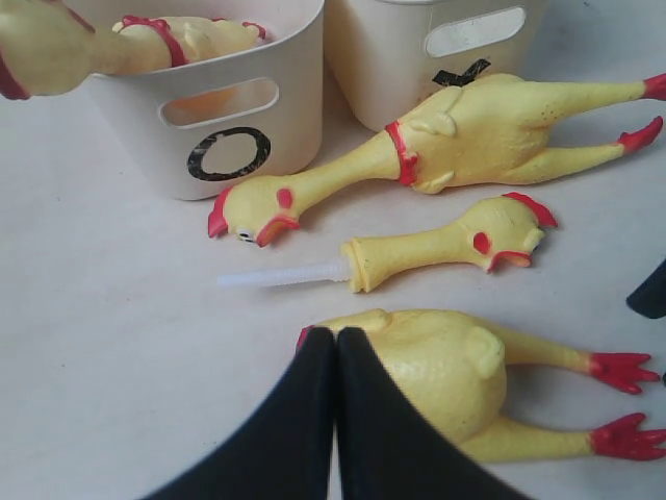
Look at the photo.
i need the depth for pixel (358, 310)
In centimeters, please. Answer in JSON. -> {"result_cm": 37.0}
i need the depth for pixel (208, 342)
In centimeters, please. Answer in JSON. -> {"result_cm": 36.2}
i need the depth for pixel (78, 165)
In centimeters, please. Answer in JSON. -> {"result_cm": 46.0}
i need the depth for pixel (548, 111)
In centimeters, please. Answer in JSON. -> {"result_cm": 36.3}
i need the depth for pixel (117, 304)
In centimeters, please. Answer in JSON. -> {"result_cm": 38.2}
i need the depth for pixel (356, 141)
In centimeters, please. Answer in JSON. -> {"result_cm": 46.2}
